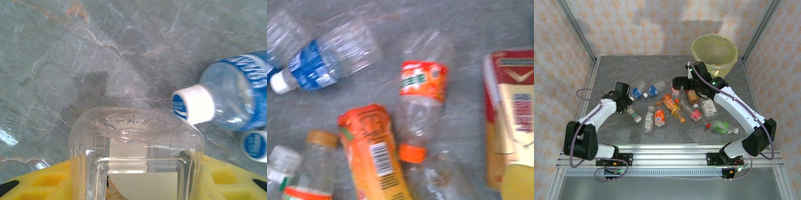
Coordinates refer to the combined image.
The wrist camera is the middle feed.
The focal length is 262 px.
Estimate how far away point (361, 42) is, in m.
0.331
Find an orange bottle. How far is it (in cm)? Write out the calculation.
Pixel: (376, 170)
Edges: (355, 184), (400, 170)
Apparent size = sqrt((400 - 355)**2 + (184 - 170)**2) = 47 px
Physical size ~ 5.2 cm
Depth = focal length * physical size / apparent size = 262 * 5.2 / 47 = 29.0 cm
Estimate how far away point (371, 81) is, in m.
0.372
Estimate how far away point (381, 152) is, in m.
0.284
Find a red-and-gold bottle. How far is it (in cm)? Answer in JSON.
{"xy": [521, 113], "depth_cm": 24.4}
